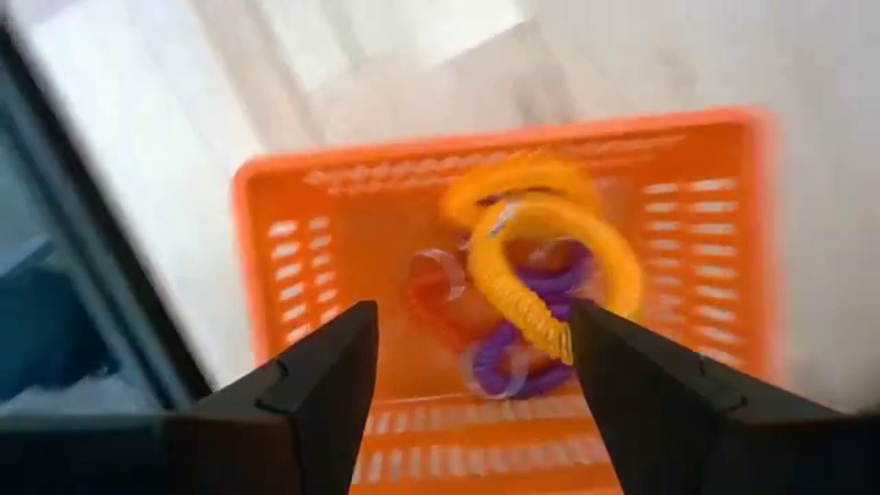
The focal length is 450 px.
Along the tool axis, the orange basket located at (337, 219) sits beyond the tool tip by 0.08 m.
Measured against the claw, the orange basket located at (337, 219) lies left.
